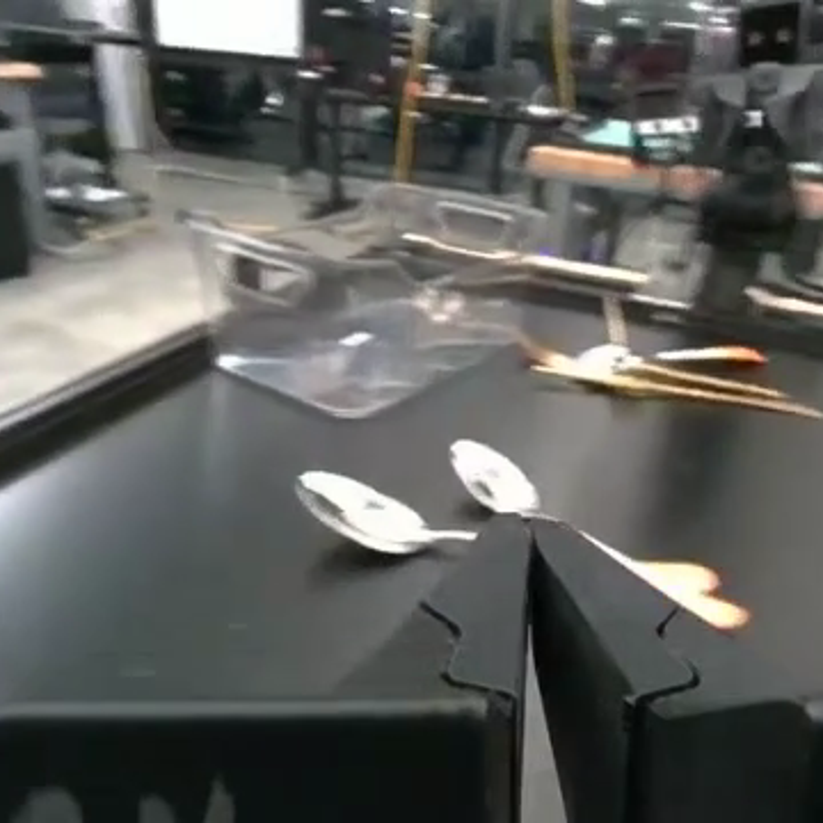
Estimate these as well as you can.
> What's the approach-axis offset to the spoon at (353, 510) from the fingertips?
21.9 cm
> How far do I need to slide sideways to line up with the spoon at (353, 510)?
left 5.9 cm
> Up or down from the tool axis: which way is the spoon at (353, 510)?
down
